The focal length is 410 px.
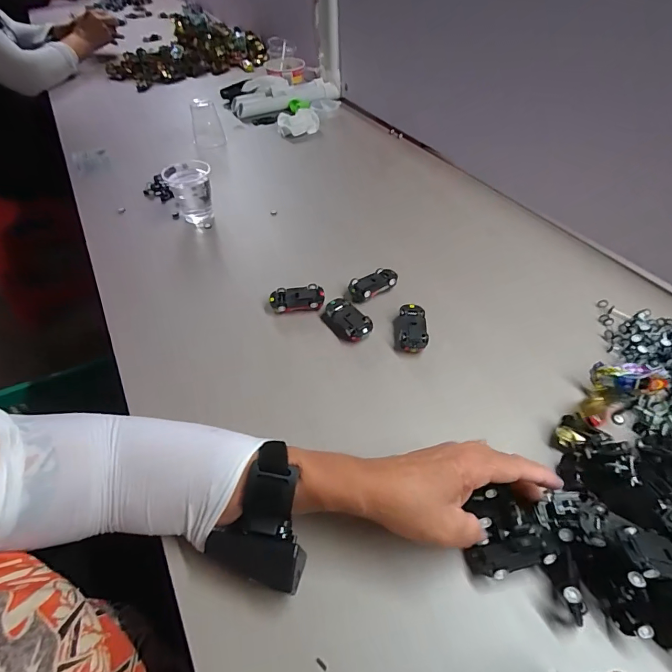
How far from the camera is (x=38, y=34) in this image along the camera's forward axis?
1.14 metres

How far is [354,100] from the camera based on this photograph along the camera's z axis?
945 mm

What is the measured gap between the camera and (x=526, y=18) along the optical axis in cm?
75.2

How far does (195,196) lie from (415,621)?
0.60 metres

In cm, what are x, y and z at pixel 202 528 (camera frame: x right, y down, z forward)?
(-9.8, 14.1, 31.1)

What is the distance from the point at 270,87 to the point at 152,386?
2.284 ft

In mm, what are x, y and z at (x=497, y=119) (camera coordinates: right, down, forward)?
(392, -527, 970)

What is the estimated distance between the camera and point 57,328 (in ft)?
5.00

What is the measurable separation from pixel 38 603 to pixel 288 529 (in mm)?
148

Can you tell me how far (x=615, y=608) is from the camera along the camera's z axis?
0.972 ft

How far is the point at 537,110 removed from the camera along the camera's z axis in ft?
2.96

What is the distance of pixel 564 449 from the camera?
1.219 feet

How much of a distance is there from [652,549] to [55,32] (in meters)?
1.66

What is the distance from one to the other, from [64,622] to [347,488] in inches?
7.06

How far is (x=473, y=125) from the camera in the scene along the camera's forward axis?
95.2 centimetres

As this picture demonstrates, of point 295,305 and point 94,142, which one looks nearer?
point 295,305

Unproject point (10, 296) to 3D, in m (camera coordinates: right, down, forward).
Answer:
(-1.136, -0.141, 1.462)

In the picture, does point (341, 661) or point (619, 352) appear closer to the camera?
point (341, 661)

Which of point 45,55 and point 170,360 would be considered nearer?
point 170,360

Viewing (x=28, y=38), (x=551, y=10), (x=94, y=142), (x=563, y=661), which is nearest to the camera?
(x=563, y=661)

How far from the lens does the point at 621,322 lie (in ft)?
1.54

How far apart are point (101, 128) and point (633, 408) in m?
1.16

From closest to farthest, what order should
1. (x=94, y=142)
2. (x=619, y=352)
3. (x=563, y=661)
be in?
(x=563, y=661)
(x=619, y=352)
(x=94, y=142)
